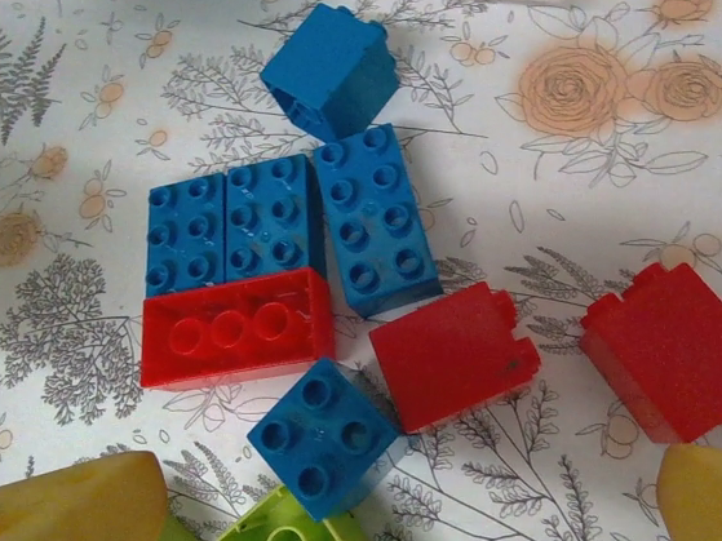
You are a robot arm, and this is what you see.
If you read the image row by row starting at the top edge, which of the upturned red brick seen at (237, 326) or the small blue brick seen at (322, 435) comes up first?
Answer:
the upturned red brick
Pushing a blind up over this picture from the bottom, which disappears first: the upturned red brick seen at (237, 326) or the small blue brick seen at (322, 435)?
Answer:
the small blue brick
